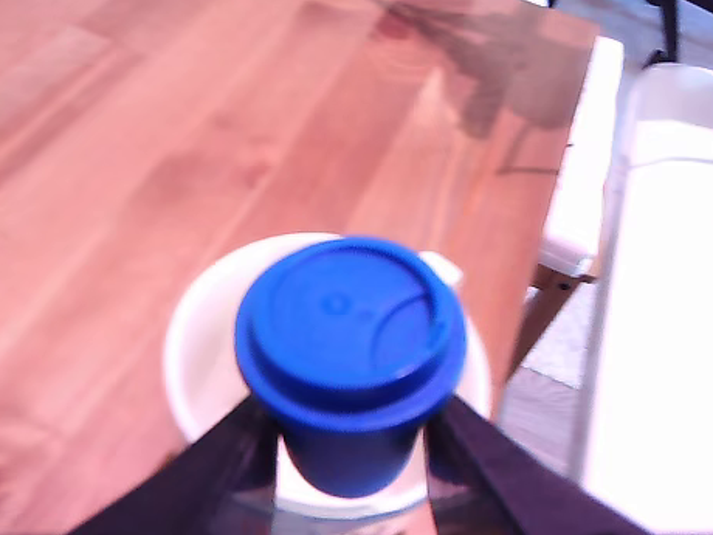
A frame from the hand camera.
depth of the coffee cup located at 196,376
A rough figure will do. Tell me briefly.
Close to 18 cm.
depth of the point at 431,73
A rough figure will do. Tell me briefly.
Close to 41 cm.
depth of the point at 112,101
A rough figure will do. Tell me briefly.
Close to 34 cm.
depth of the point at 706,348
A rough figure will do. Tell me briefly.
Close to 30 cm.
depth of the point at 602,442
A rough figure will do. Tell me briefly.
Close to 26 cm.
depth of the point at 487,324
A rough figure will do. Tell me briefly.
Close to 30 cm.
